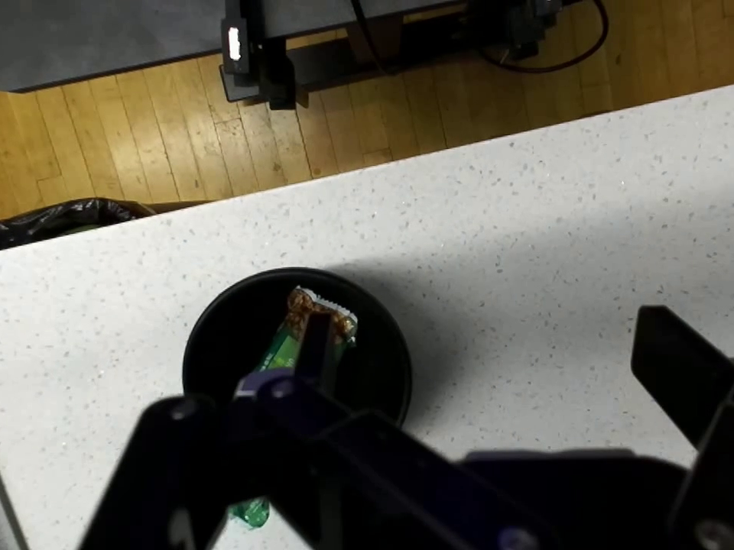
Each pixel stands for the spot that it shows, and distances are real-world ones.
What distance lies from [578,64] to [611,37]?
0.074 meters

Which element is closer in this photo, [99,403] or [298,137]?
[99,403]

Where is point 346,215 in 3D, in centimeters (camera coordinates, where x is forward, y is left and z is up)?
(33.7, 1.2, 3.6)

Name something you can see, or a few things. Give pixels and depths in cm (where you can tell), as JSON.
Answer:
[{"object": "bowl", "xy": [378, 344], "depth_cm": 31.0}, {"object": "bar", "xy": [280, 351]}]

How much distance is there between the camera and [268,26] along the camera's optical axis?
355 millimetres

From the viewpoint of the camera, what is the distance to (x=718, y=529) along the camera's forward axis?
0.233 ft

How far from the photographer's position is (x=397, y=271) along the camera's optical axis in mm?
344

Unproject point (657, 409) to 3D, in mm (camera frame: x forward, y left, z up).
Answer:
(357, -187, -86)

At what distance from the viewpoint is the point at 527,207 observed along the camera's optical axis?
33.3 cm

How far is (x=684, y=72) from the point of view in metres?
1.060

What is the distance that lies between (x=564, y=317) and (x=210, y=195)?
0.956 metres

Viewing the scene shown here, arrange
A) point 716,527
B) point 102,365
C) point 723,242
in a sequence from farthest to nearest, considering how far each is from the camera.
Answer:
point 102,365
point 723,242
point 716,527

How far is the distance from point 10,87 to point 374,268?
0.924 ft

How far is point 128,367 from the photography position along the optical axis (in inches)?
14.32

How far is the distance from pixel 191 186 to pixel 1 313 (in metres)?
0.839

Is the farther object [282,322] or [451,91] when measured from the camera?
[451,91]

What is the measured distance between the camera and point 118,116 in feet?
3.707

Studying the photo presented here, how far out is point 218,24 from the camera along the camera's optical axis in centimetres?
36.6
